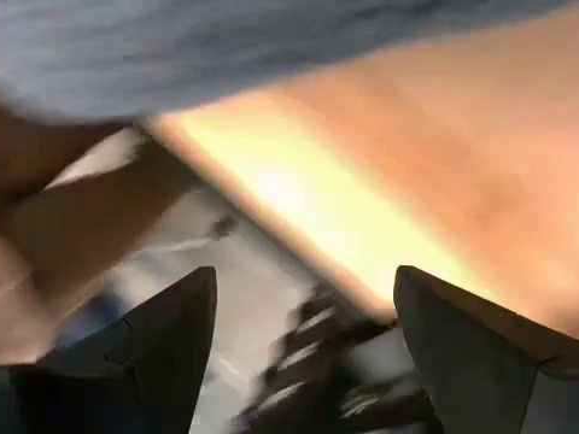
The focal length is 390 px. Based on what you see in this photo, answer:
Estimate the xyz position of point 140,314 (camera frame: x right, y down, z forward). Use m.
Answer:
(-0.028, 0.018, 0.073)

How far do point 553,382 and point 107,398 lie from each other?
0.198 feet

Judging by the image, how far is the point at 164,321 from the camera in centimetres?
7.0

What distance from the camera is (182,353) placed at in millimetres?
74

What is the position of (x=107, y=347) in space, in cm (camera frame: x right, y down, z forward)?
(-2.9, 2.1, 6.0)

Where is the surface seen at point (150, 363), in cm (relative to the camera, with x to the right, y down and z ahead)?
(-2.2, 2.3, 5.9)

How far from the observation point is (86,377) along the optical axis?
0.139 ft

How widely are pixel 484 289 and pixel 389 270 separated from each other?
0.116 ft

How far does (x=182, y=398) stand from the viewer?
0.075 metres

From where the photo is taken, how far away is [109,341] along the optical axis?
62 millimetres

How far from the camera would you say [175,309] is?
75 mm

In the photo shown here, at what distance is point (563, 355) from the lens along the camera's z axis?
0.061 metres

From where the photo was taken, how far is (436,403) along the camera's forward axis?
3.42 inches

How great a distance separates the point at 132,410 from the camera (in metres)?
0.054
